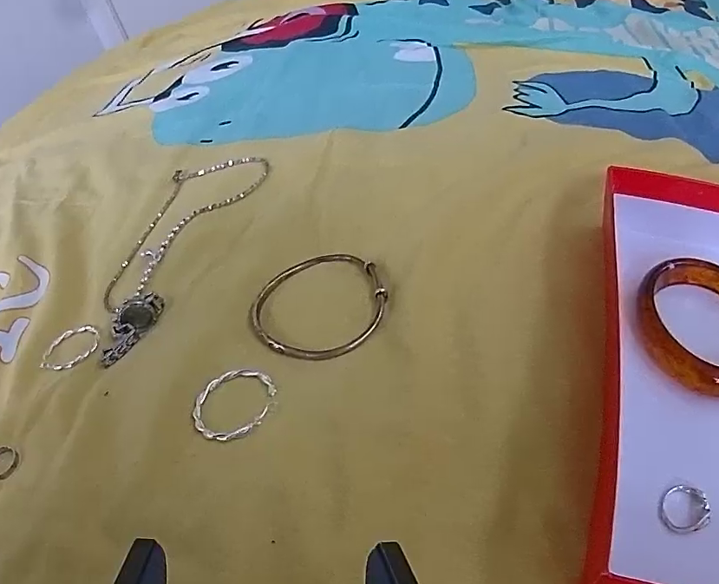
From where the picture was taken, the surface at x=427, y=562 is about 16 centimetres away.
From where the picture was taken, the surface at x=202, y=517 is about 19 centimetres away.
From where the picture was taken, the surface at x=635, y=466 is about 18 centimetres away.
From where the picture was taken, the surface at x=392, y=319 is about 25 centimetres away.
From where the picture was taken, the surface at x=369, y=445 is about 20 centimetres away.
